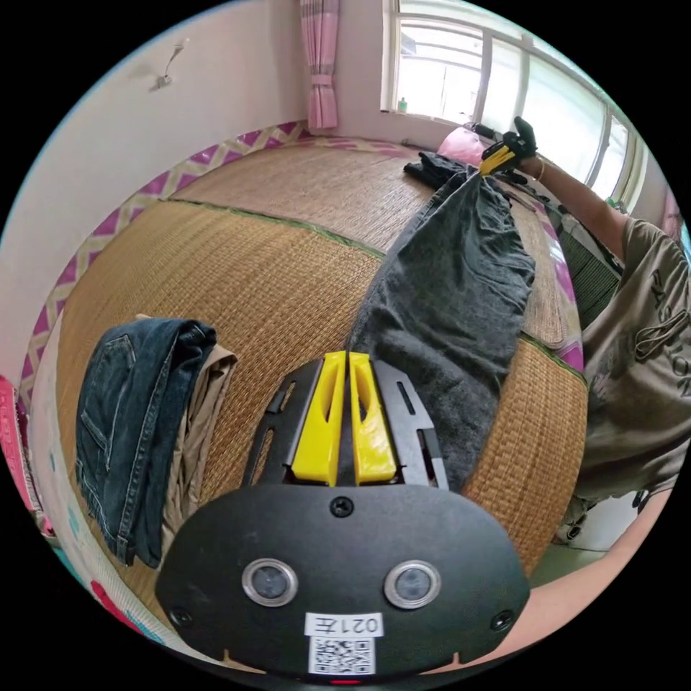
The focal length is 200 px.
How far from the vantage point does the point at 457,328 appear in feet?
0.835

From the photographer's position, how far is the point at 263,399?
21.7 cm

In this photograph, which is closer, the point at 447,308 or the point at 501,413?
the point at 501,413

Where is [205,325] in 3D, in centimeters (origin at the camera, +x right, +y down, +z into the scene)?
(-16.4, -2.8, 19.9)

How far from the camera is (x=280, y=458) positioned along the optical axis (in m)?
0.063

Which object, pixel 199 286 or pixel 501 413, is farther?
pixel 199 286

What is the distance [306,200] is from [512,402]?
61.5 centimetres

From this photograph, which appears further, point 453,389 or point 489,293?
point 489,293

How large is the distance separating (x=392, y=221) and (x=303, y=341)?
34.3 cm

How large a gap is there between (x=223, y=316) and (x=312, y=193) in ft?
1.487

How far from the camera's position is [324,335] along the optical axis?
0.251m

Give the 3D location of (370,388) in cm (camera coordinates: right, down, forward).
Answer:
(1.0, 1.8, 9.5)

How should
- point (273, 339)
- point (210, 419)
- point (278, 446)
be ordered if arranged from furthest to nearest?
point (273, 339) → point (210, 419) → point (278, 446)

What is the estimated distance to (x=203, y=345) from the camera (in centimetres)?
20.1

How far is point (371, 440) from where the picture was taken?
0.071m

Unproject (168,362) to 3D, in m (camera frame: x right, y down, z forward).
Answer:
(-0.193, 0.013, 0.167)

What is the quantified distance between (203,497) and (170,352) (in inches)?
6.74

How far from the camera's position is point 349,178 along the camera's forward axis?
53.1 cm

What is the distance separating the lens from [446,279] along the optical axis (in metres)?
0.304

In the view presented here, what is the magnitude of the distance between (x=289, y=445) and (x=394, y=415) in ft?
0.140

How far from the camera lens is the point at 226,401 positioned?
21.5 cm

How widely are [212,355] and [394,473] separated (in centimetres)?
23.1

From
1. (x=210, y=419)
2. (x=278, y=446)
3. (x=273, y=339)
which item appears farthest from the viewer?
(x=273, y=339)
